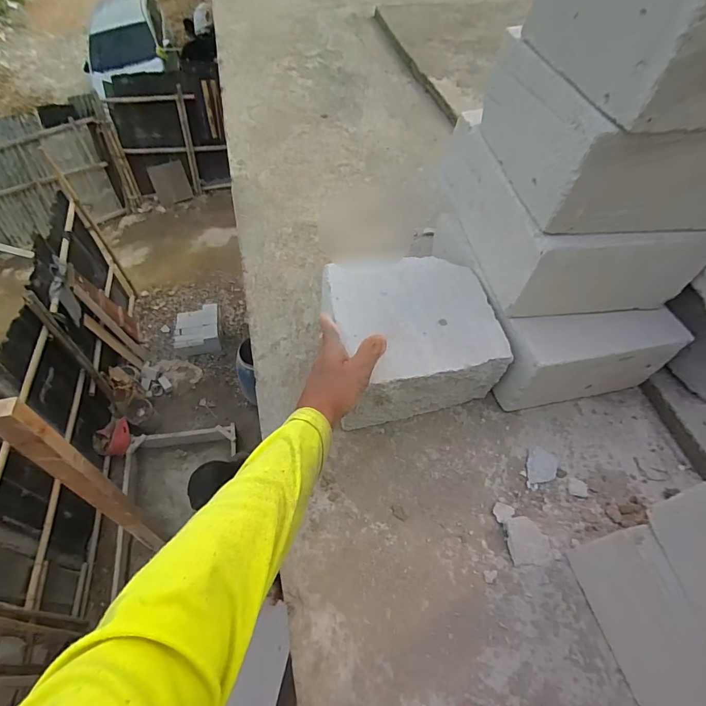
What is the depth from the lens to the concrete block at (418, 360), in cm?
54.5
